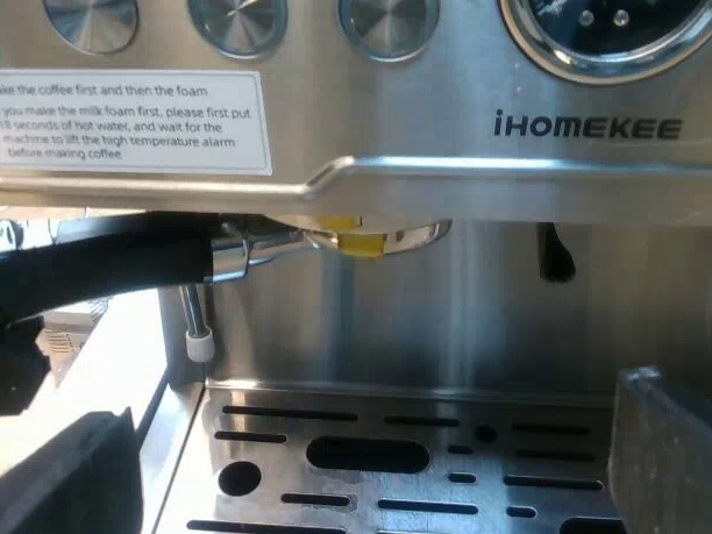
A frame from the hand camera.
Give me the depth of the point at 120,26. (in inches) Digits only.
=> 5.8
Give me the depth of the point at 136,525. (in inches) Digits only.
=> 3.9
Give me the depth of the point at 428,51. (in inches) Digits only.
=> 5.8
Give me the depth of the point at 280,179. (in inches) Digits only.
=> 6.6
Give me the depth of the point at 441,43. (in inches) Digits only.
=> 5.7
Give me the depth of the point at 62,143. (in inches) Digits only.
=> 6.5
